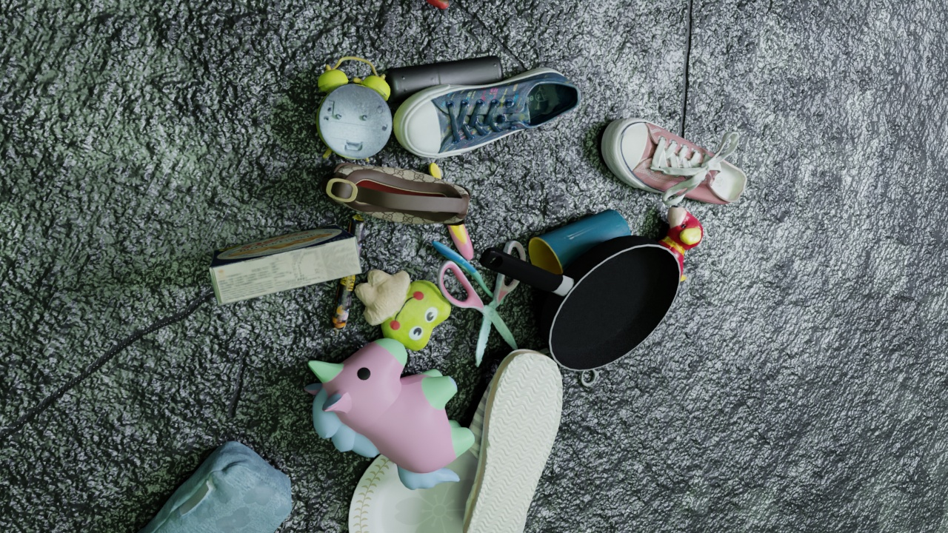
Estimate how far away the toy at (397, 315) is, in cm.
84.2
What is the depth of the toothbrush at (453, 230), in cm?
85.8
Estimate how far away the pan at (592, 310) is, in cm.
83.6
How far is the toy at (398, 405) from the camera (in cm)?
82.4
